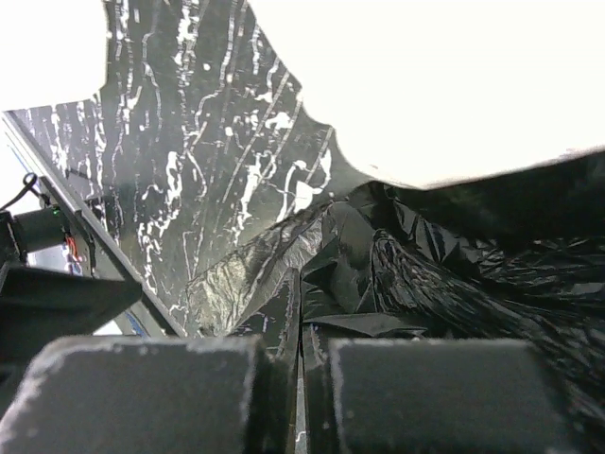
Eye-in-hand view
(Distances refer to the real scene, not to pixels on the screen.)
Q: So how far is point (172, 126) from point (418, 209)?
A: 0.23 metres
Q: As seen in the photo, which lies farther from the camera: point (461, 223) or point (172, 126)?
A: Point (172, 126)
Q: What distance is point (413, 18) from the camera at?
A: 0.16 metres
